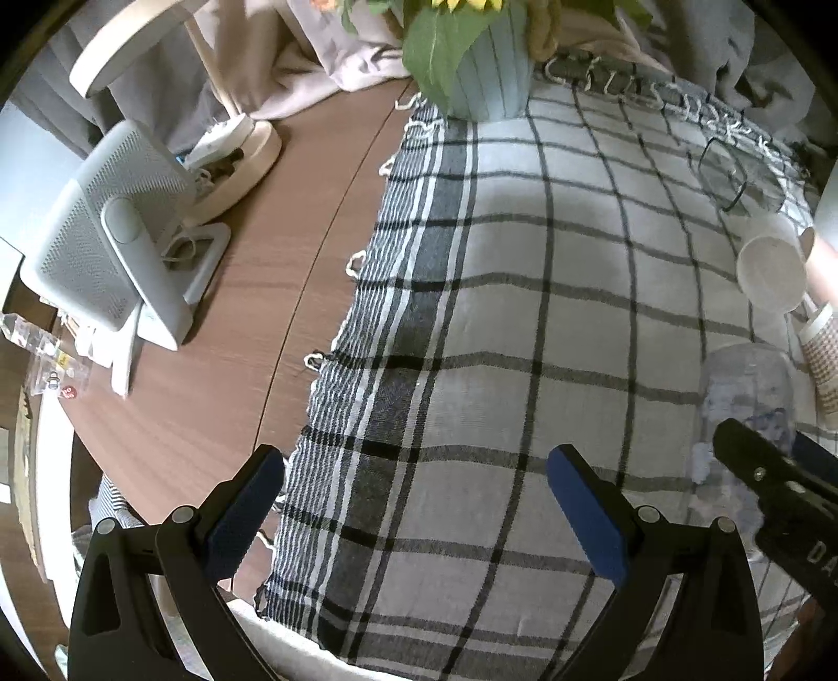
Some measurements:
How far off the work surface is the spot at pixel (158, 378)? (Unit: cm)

0.0

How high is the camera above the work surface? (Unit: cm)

18.1

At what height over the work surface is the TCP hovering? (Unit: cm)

4.9

